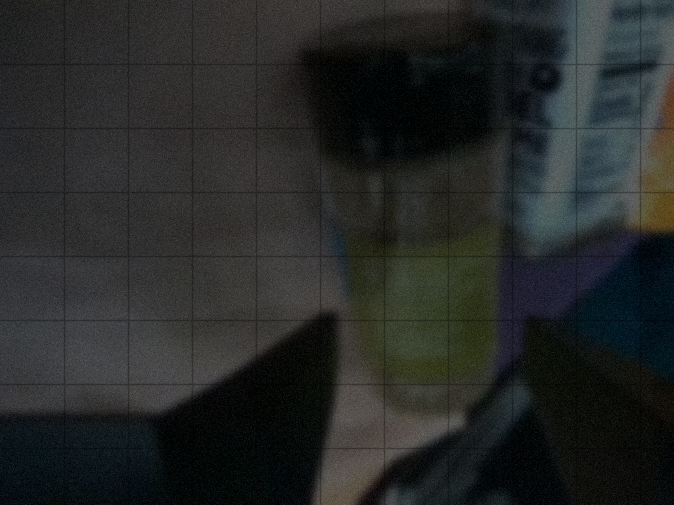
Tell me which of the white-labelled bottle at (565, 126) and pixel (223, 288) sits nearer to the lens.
The white-labelled bottle at (565, 126).
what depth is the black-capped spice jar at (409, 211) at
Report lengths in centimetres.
9.8 centimeters.
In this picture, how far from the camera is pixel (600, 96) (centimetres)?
10.3 centimeters.
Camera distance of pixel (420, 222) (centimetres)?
10.0 centimeters.
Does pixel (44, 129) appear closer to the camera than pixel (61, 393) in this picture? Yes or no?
Yes.
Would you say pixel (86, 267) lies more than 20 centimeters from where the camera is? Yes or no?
No.
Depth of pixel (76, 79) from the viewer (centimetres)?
9.6 centimeters.
